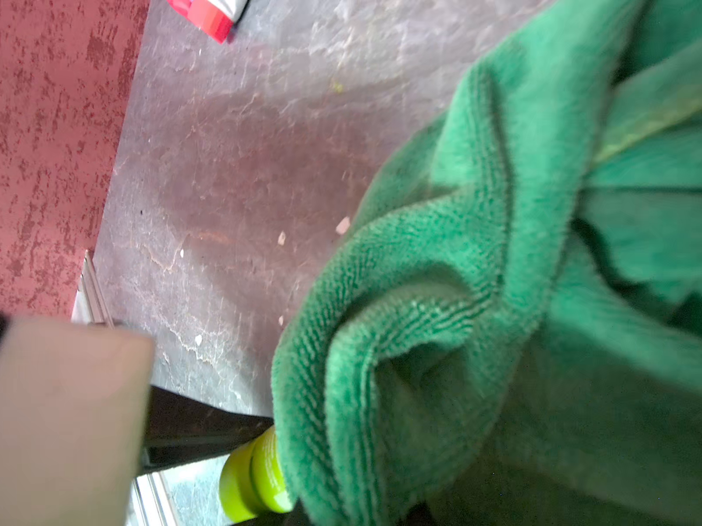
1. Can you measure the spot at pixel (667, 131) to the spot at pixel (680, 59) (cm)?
1.4
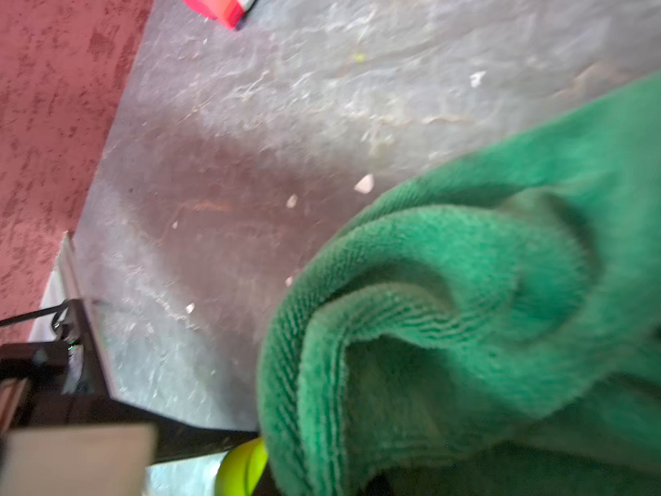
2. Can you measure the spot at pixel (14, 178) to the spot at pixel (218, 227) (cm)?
51.5
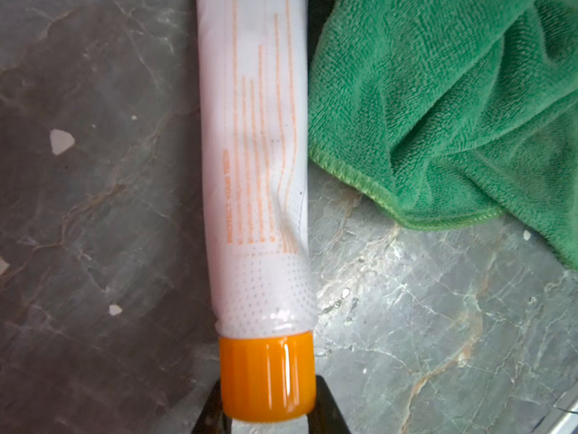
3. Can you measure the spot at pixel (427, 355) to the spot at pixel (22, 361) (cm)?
17.0
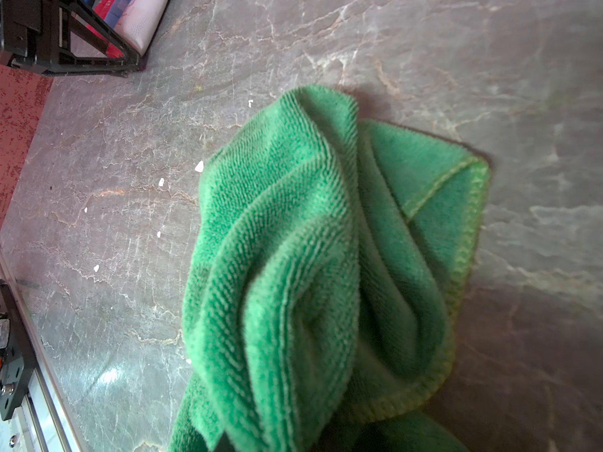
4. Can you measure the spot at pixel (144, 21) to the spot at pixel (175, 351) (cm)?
32.4
